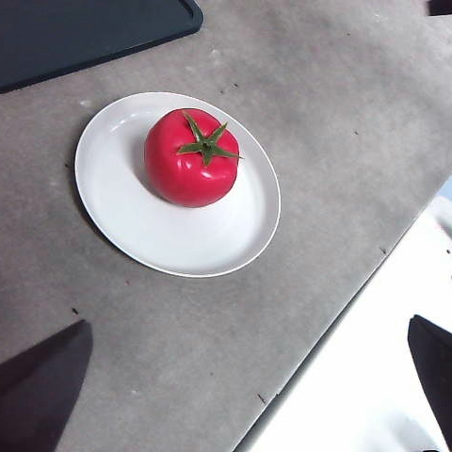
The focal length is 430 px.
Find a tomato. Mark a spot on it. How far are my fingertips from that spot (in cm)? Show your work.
Where the fingertips would meet: at (255, 329), depth ≈ 12.3 cm
Tomato: at (191, 151), depth ≈ 34.2 cm
Ahead = object depth - fingertip depth = 34.2 - 12.3 = 21.9 cm
Right of the fingertips ≈ -4.9 cm
Down from the fingertips ≈ -9.0 cm
Distance = √(ahead² + right² + down²) = √(21.9² + (-4.9)² + (-9.0)²) = 24.2 cm
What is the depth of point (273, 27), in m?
0.564
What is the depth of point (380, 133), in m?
0.569
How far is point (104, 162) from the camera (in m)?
0.369
